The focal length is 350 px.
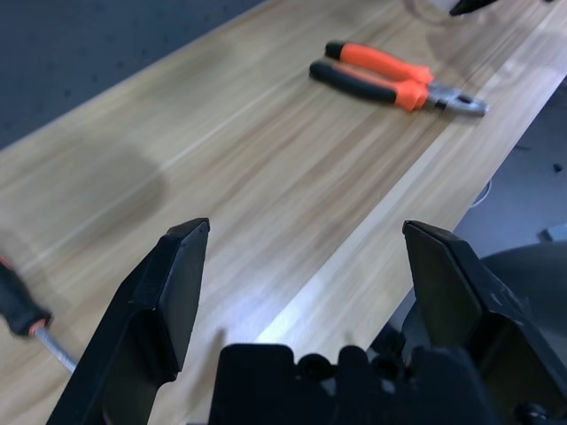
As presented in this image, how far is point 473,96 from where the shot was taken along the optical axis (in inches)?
12.49

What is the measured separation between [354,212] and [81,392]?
209 millimetres

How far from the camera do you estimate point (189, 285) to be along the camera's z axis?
0.106m

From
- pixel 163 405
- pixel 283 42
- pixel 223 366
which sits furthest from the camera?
pixel 283 42

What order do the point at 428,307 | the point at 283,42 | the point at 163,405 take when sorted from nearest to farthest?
the point at 428,307, the point at 163,405, the point at 283,42

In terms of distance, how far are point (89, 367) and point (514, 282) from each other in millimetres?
394

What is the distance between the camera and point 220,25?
0.346m

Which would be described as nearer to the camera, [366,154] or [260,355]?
[260,355]

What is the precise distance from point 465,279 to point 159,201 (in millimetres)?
210

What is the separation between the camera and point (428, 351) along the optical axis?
62 mm

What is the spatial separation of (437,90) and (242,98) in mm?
169

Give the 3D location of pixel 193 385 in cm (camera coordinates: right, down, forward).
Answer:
(-4.9, 9.5, 19.0)

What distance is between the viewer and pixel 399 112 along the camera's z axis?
30.2 centimetres

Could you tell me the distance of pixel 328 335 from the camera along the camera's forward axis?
0.207 metres

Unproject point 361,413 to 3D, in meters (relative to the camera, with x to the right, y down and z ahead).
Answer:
(0.012, 0.031, 0.053)

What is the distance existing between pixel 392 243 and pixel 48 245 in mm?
228

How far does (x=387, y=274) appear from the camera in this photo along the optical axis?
0.746ft

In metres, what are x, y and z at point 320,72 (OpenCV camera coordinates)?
(0.034, -0.125, 0.311)

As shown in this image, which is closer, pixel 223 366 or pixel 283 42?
pixel 223 366

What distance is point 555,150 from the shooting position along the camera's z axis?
43.18 inches

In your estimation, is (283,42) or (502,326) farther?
(283,42)

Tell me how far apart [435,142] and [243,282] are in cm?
19.4

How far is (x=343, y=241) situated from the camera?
0.238m
